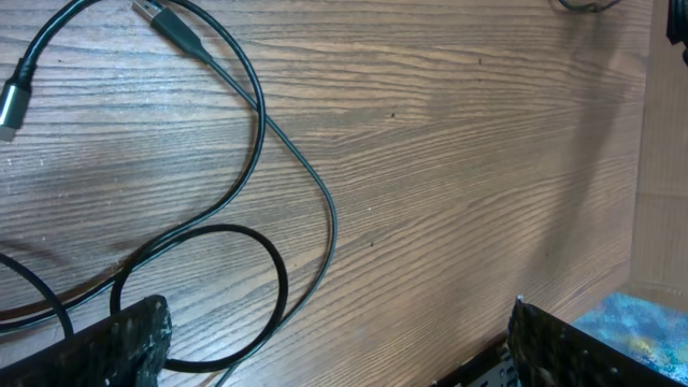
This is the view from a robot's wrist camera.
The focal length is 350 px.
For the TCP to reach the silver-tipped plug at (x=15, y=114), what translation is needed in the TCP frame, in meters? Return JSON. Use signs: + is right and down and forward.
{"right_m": -0.169, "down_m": -0.030, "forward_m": 0.107}

